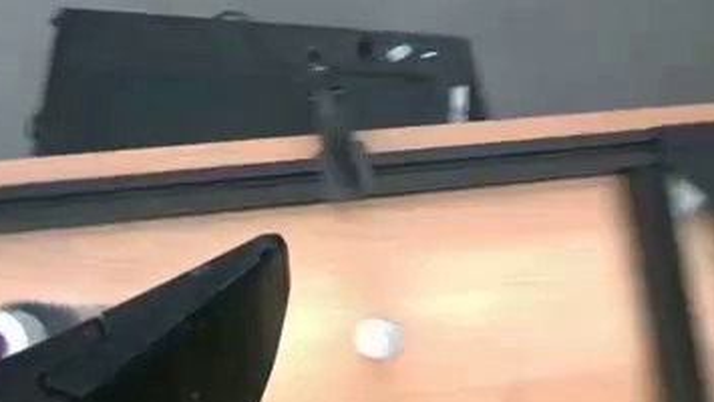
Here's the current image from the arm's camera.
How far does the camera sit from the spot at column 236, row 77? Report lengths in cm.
73.1 cm

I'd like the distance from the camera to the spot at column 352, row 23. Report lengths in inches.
49.4 in

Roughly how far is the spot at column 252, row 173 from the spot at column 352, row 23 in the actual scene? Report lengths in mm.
979 mm

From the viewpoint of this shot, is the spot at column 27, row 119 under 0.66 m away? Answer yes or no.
no

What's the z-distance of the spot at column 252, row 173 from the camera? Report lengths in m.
0.334 m

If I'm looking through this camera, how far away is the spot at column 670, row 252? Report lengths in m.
0.311 m

